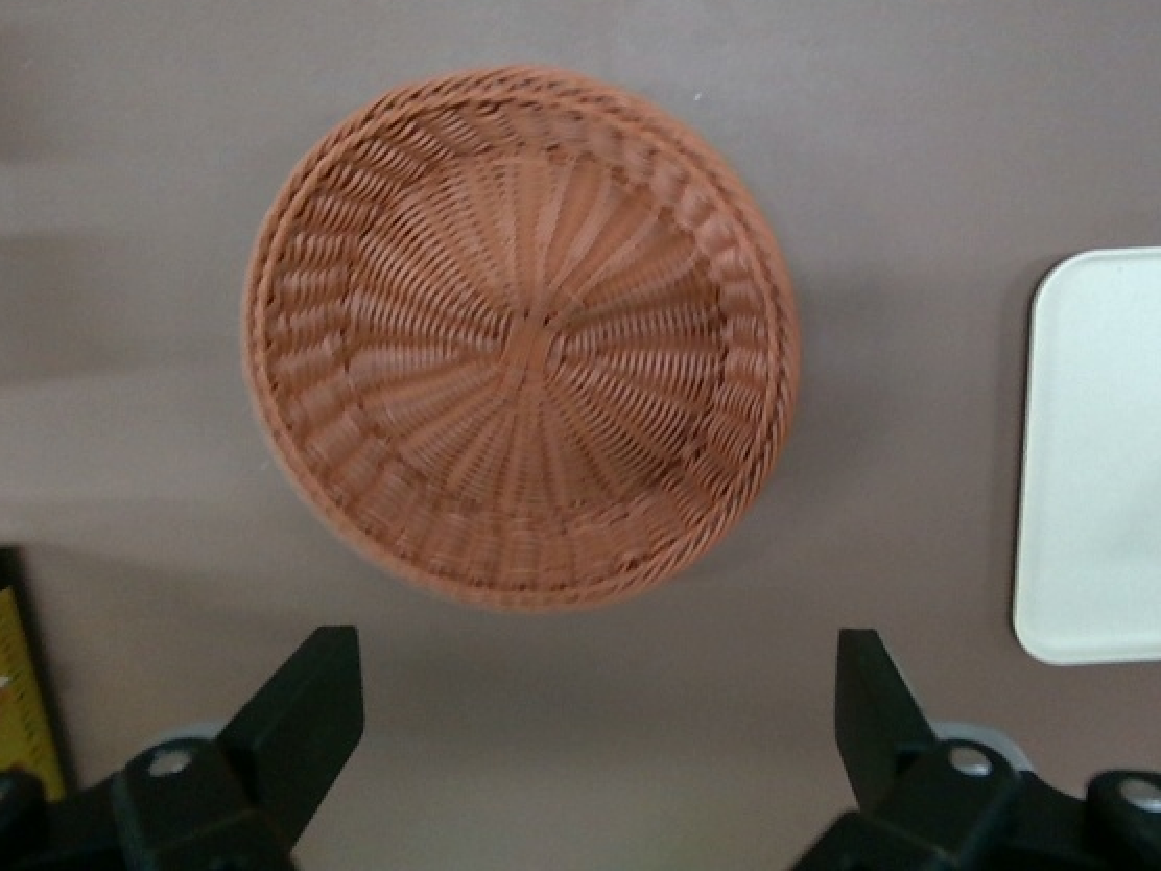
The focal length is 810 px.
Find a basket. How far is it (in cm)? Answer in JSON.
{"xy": [523, 328], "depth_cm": 46.3}
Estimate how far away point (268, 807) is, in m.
0.114
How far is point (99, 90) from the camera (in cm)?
44.5
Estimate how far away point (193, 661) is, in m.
0.543
